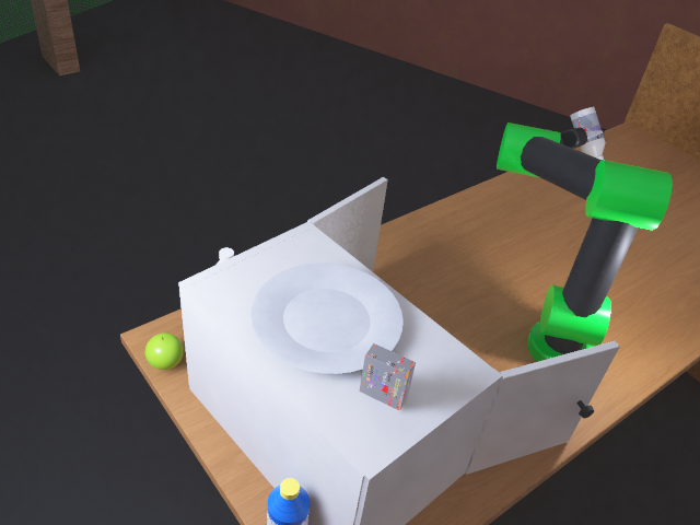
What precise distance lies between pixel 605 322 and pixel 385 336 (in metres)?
0.551

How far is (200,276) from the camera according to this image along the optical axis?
3.931ft

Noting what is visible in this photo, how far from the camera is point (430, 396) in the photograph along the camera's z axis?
105.0cm

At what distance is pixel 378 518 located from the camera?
1068mm

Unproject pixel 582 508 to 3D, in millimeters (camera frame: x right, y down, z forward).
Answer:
(713, 754, 2104)

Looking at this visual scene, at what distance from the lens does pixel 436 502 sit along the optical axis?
1.235 meters

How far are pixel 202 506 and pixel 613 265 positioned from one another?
4.424 ft

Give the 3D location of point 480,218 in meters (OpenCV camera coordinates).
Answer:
(0.362, -0.123, 1.891)

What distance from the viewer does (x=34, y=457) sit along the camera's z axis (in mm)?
2043

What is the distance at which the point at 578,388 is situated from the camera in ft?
3.994

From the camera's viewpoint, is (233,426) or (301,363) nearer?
(301,363)

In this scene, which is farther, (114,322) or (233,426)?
(114,322)

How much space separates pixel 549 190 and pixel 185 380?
1.215 metres

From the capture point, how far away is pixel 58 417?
7.074ft

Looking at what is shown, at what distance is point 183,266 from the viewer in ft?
8.970

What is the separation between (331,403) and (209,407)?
0.392 meters

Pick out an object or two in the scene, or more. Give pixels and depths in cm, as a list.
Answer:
- box (386, 376): 99.2 cm
- plate (325, 317): 114.7 cm
- bottle (590, 125): 170.9 cm

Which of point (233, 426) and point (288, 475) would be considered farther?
point (233, 426)
